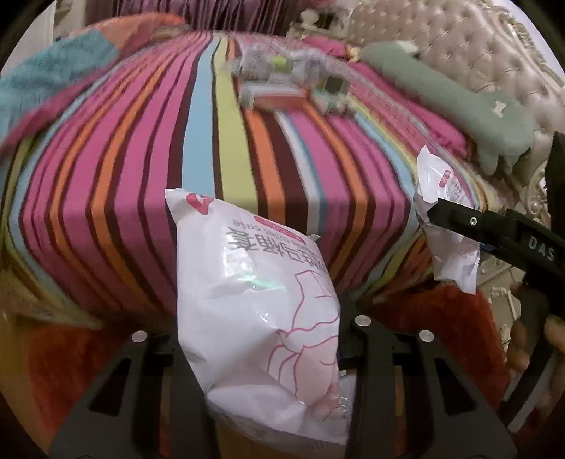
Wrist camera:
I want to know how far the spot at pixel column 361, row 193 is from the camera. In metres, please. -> around 0.227 metres
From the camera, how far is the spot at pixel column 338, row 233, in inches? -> around 9.2 inches
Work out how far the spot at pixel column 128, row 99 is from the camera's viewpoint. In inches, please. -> around 9.3 inches
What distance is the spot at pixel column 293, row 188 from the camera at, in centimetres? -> around 20.6 centimetres
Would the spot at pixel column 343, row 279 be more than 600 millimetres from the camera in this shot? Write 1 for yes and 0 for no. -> 0
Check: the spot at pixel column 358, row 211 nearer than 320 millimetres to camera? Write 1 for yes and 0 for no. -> 1
